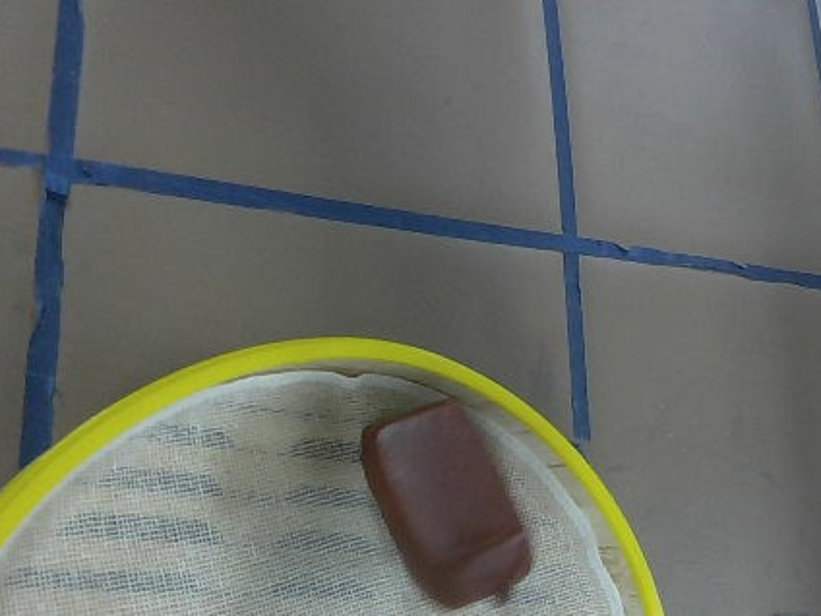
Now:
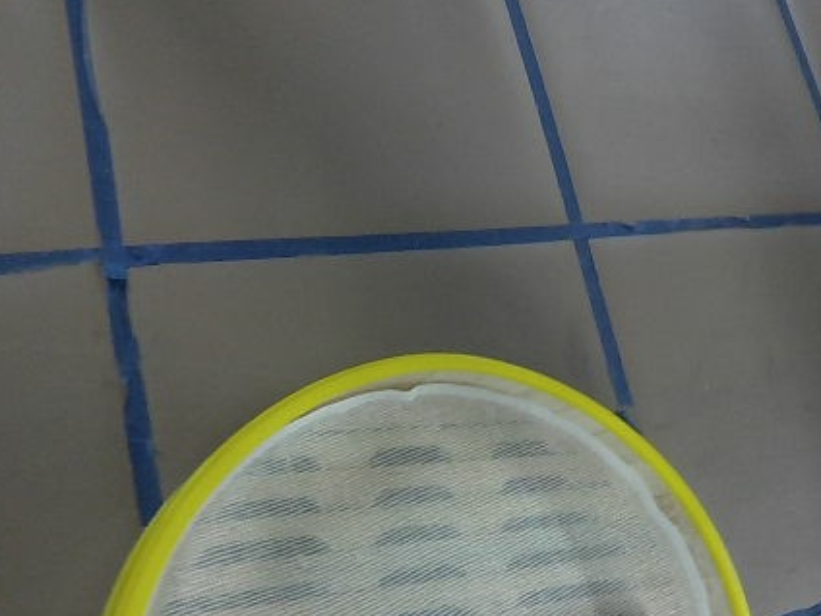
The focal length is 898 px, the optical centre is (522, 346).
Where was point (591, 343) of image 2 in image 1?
[559, 365]
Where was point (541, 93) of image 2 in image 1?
[558, 92]
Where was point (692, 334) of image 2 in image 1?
[665, 376]
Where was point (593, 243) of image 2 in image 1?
[583, 259]
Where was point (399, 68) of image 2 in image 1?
[415, 33]
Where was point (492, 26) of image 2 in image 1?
[522, 11]
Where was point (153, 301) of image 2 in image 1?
[93, 225]
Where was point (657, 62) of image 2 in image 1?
[683, 87]
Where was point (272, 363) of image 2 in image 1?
[211, 318]
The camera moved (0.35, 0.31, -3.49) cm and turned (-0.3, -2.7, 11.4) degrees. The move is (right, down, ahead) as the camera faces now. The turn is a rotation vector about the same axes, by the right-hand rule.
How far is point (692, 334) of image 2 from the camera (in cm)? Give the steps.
Match in image 1: (665, 376)
Lens distortion: small
Corrected for the turn = (665, 376) rotated by (0.3, 2.7, -11.4) degrees = (711, 338)
Parallax in x = 711 − 692 = 19 px
Pixels from centre = 711 − 522 = 189 px
Depth = (focal length × move right − pixels from centre × move ahead) / parallax = (898 × 0.35 − 189 × (-3.49)) / 19 = (314.3 − (-659.61)) / 19 = 973.91 / 19 = 51.3 cm
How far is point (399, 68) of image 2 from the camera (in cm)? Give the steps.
Match in image 1: (415, 33)
Lens distortion: small
Corrected for the turn = (415, 33) rotated by (0.3, 2.7, -11.4) degrees = (397, 53)
Parallax in y = 53 − 68 = -15 px
Pixels from centre = 53 − 346 = -293 px
Depth = (focal length × move down − pixels from centre × move ahead) / parallax = (898 × 0.31 − (-293) × (-3.49)) / (-15) = (278.38 − 1022.57) / (-15) = -744.19 / (-15) = 49.6 cm
